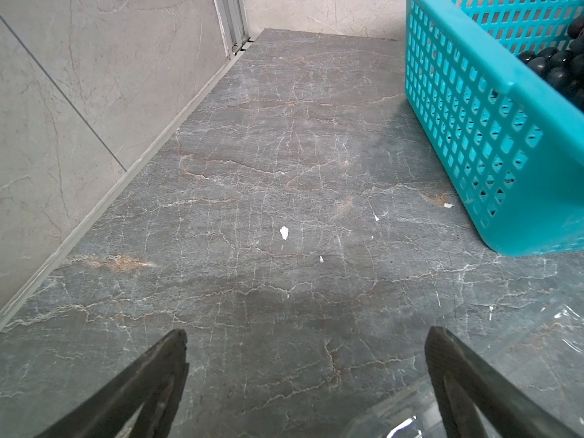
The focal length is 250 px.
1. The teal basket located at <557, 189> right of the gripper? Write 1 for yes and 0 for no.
1
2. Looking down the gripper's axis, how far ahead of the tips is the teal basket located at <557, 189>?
Around 37 mm.
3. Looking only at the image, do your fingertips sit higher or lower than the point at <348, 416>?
Higher.
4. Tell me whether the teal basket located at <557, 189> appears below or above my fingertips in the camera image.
Above.
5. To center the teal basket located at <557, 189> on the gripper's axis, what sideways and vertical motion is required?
Right 110 mm; up 47 mm.
